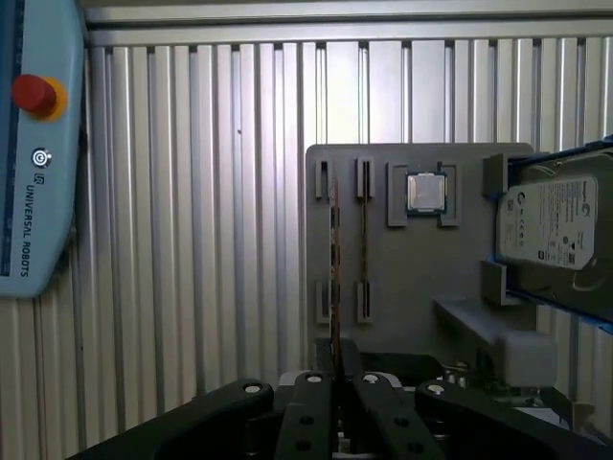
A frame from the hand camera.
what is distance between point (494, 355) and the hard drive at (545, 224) ~0.106 m
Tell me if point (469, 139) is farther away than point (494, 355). yes
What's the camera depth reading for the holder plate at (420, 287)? ~0.346 m
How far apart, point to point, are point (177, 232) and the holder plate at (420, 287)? ~0.231 m
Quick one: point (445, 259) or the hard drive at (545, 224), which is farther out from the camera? point (445, 259)
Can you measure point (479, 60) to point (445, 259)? ~0.183 m
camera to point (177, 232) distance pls ~0.355 m
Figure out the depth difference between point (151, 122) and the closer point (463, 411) ~0.256 m
